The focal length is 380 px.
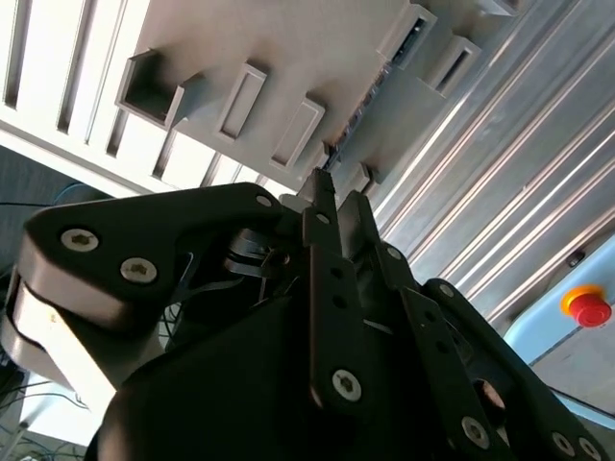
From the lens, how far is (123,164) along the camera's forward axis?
1.041ft

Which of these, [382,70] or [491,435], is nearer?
[491,435]

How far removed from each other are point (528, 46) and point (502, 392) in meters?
0.256

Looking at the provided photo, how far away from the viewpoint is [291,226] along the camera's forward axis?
119 mm

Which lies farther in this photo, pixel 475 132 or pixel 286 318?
pixel 475 132

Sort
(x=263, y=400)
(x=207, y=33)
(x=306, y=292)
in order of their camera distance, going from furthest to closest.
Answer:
(x=207, y=33) → (x=306, y=292) → (x=263, y=400)

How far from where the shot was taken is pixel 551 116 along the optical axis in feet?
0.940

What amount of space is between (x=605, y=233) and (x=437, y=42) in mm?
226

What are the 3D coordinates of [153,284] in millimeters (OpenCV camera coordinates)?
(-29, 11, 73)

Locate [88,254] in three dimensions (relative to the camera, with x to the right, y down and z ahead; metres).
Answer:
(-0.042, 0.005, 0.072)

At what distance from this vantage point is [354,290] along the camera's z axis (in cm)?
9.2

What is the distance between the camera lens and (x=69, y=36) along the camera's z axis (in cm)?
26.3

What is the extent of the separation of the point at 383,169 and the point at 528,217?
14.1cm

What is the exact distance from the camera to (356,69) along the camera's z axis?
0.874 feet

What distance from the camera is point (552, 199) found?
0.323m

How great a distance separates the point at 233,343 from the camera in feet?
0.236

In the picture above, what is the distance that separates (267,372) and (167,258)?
3.2 centimetres

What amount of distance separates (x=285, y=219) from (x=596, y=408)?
493 mm

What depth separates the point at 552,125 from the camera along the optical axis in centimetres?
29.0

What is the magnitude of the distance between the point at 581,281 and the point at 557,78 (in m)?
0.174

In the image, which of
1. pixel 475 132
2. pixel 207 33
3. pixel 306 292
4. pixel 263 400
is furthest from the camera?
pixel 475 132

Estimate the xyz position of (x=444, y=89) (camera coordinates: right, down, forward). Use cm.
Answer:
(9.2, -9.2, 25.1)
